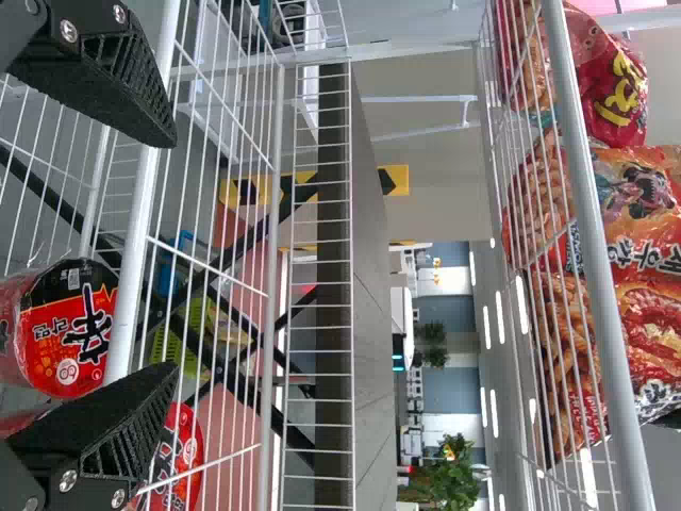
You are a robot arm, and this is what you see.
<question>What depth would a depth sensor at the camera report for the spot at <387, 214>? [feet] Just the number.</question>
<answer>6.4</answer>
